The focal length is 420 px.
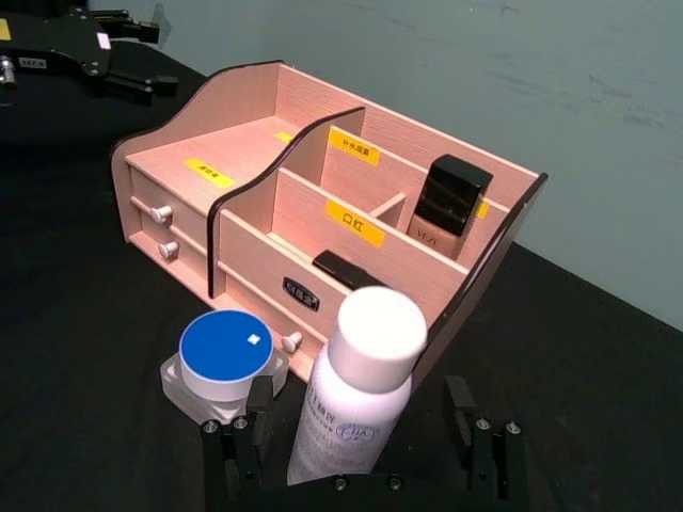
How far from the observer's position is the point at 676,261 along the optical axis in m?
0.418

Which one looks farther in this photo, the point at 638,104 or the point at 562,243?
the point at 562,243

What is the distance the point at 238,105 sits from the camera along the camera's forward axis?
15.70 inches

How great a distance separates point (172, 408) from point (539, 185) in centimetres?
29.1

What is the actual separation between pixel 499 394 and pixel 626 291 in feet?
0.806

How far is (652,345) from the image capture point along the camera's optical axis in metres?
0.396

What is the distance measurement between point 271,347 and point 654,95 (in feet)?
1.318

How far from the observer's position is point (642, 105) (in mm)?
383

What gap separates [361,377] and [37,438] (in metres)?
0.206

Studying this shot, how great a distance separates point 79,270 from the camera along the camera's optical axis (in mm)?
337

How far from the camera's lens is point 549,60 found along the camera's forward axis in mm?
414

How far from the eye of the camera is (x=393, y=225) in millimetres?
340

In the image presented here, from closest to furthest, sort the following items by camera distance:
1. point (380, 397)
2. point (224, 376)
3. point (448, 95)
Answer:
1. point (380, 397)
2. point (224, 376)
3. point (448, 95)

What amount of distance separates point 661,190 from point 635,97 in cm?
9.3

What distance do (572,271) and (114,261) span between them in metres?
0.479

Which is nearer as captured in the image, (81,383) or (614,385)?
(81,383)

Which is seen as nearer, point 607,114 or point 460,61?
point 607,114

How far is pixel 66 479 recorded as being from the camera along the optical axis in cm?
22.5

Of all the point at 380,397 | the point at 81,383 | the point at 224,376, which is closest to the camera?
the point at 380,397

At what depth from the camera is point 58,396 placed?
25.8cm

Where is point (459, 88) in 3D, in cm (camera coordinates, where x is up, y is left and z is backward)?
(19.4, -13.9, -48.0)

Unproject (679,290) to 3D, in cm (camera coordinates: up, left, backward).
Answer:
(-3.5, -35.0, -42.7)

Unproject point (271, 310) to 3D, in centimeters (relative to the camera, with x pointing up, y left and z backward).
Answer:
(-4.0, 4.9, -30.7)
